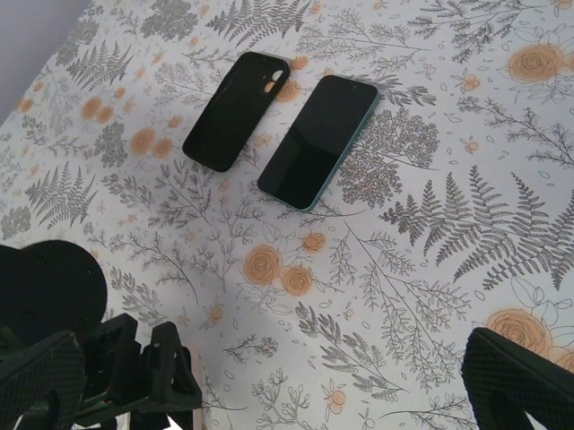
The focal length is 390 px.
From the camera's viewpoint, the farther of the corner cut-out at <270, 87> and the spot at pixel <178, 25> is the spot at pixel <178, 25>.
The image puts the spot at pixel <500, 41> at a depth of 37 cm.
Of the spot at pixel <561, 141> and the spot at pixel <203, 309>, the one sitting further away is the spot at pixel <203, 309>.
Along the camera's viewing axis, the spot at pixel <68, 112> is 60 cm out.
